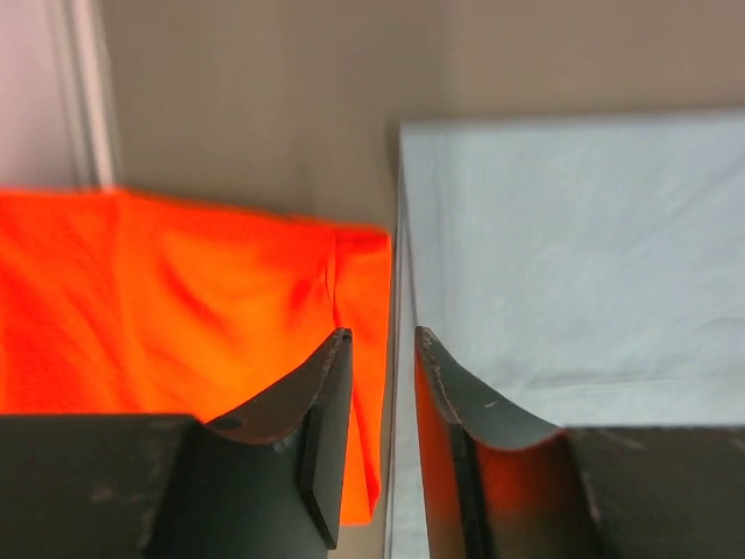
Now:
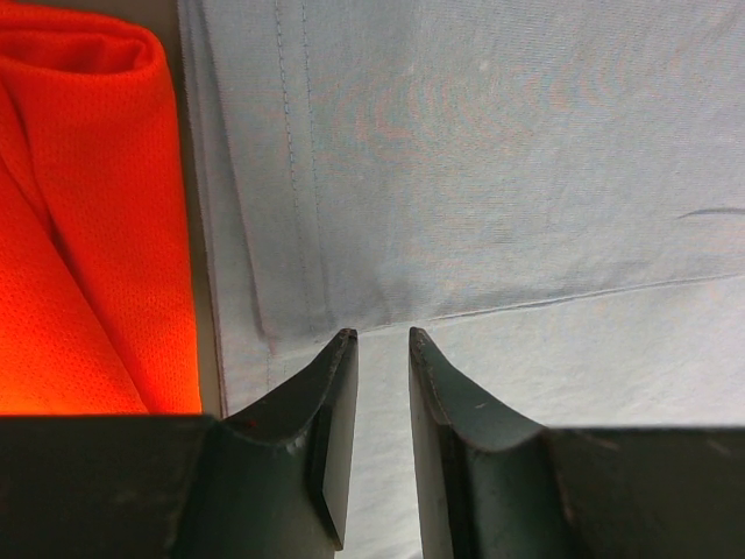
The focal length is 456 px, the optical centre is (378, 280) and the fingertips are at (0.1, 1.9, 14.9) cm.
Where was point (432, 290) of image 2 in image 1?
[526, 366]
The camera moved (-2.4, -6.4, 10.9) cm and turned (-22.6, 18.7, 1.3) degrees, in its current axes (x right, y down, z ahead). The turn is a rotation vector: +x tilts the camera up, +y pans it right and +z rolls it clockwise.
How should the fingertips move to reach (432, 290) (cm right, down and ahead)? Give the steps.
Same point in image 1: (526, 366)
Lens distortion: small
With the camera's turn undone = (526, 366) rotated by (22.6, -18.7, -1.3) degrees = (371, 181)
Disparity in y = 181 - 290 = -109 px
Pixels from centre = 181 - 280 = -99 px
Depth = (focal length * move down - pixels from centre * move ahead) / disparity = (456 * (-6.4) - (-99) * 10.9) / (-109) = (-2918.4 - (-1079.1)) / (-109) = -1839.3 / (-109) = 16.9 cm
Right of the camera = (x - centre x) * depth / focal length = (432 - 378) * 16.9 / 456 = 2.0 cm
Down from the camera = (y - centre y) * depth / focal length = (290 - 280) * 16.9 / 456 = 0.4 cm
Offset = (right, down, depth) - fingertips = (2.0, 0.4, 16.9) - (0.1, 1.9, 14.9) = (1.9, -1.5, 2.0) cm
Between the fingers? no
